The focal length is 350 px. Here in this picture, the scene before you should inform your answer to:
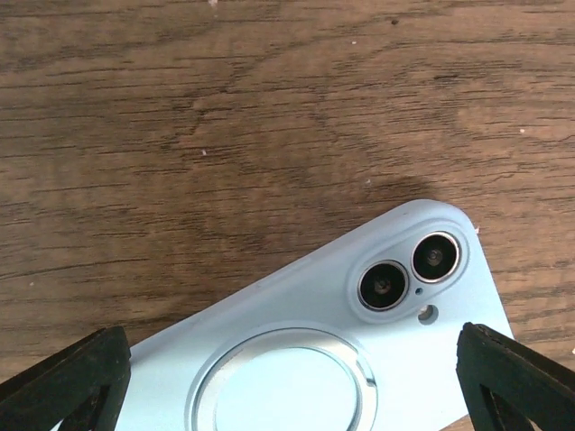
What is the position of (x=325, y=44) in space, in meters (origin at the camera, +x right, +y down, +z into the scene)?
(0.011, -0.048, 0.100)

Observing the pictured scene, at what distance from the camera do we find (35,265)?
9.9 centimetres

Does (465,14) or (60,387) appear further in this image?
(465,14)

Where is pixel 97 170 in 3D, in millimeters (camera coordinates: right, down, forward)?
(-52, -12, 97)

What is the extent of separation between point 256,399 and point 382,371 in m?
0.040

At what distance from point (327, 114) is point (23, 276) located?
0.098 metres

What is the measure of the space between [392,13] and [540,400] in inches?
3.96

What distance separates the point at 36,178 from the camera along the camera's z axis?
95 millimetres

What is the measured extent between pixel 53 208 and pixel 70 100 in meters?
0.030

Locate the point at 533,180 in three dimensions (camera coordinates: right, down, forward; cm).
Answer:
(8.4, -1.2, 11.8)

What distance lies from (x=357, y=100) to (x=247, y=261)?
0.058 meters

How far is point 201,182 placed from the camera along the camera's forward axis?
10.2cm

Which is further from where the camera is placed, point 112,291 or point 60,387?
point 112,291

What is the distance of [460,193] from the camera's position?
0.115m

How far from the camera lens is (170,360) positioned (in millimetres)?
98

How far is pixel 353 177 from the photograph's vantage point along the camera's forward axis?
10.8 centimetres

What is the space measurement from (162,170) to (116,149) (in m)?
0.013

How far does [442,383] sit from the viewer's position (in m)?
0.114

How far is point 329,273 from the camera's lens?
3.93 inches

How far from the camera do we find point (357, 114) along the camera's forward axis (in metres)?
0.105
